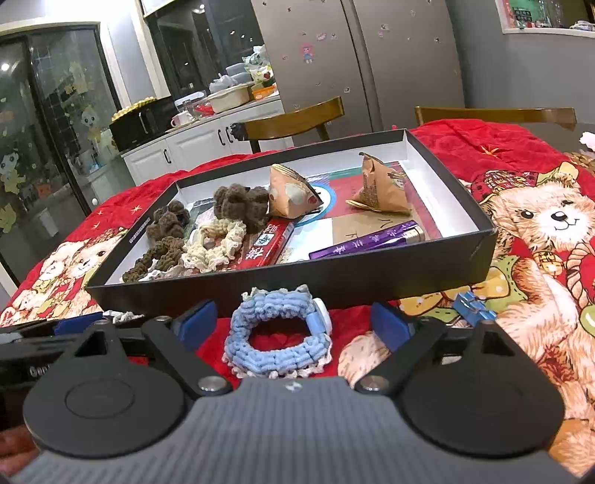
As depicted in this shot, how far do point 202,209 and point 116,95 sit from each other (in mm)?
2405

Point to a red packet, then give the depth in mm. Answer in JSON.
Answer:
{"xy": [268, 242], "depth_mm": 219}

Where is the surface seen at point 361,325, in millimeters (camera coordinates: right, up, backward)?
(39, -51, -152)

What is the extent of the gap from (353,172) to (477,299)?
20.8cm

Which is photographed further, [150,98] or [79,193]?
[150,98]

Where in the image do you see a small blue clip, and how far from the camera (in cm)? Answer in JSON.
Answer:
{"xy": [474, 307], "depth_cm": 12.8}

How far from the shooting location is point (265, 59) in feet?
5.224

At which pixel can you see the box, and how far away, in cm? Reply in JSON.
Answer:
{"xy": [384, 274], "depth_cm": 14.8}

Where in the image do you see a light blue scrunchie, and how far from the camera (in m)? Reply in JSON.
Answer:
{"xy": [277, 331], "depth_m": 0.163}

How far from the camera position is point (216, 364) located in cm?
15.3

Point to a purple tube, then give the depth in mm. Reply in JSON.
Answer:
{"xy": [364, 242], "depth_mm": 185}

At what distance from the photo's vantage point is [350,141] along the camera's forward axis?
12.51 inches

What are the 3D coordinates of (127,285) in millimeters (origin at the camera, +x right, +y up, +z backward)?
(-125, -36, -179)

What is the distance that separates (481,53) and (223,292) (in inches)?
55.60

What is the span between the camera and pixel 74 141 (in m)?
1.470

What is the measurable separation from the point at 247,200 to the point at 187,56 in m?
2.289

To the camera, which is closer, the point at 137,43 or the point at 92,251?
the point at 92,251

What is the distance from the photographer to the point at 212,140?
5.641 feet

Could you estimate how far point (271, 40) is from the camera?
3.425 feet

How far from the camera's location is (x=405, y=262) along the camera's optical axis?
14.2cm

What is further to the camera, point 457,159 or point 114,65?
point 114,65

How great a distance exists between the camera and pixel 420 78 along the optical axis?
1.064 metres
